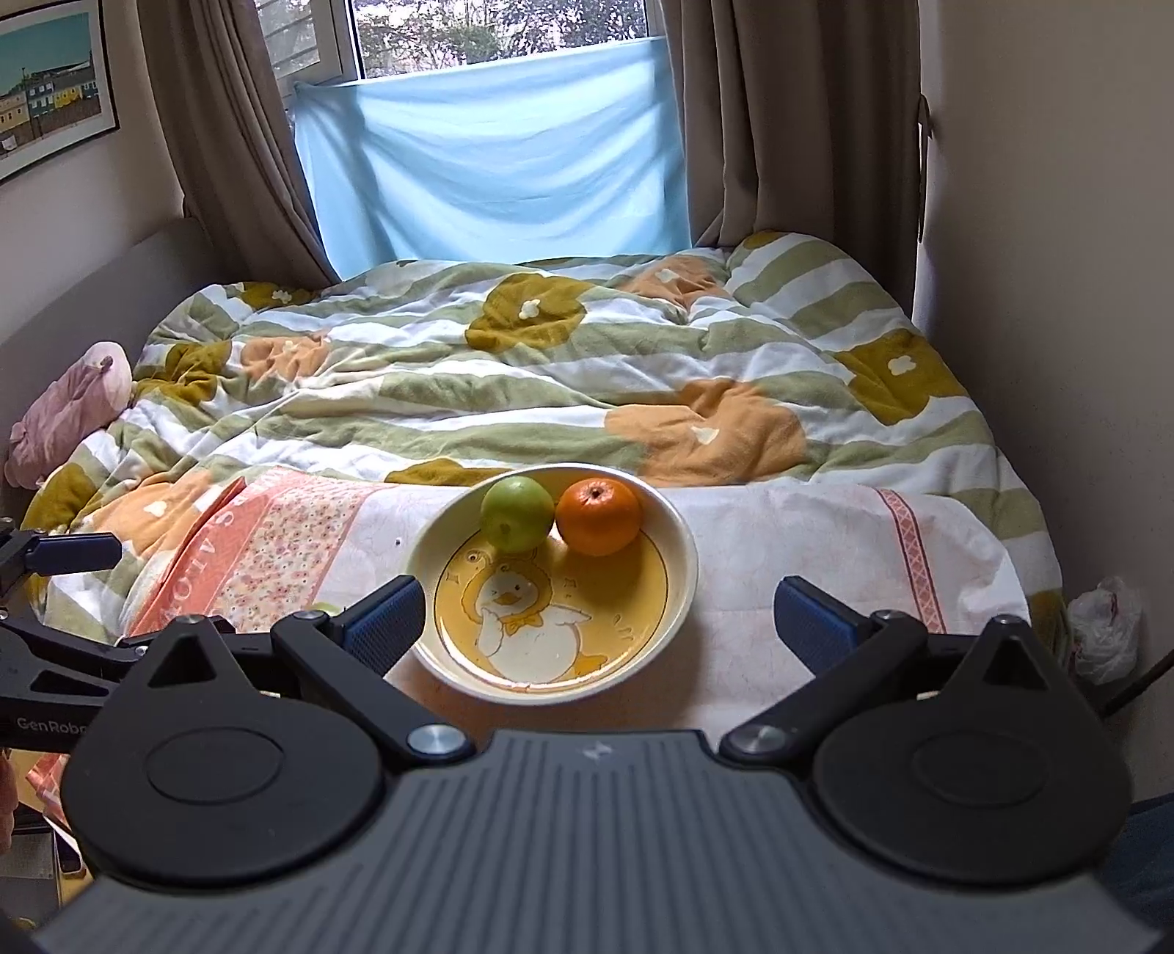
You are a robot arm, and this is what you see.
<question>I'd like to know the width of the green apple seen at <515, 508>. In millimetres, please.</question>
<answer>52</answer>
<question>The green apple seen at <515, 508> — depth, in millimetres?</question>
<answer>374</answer>
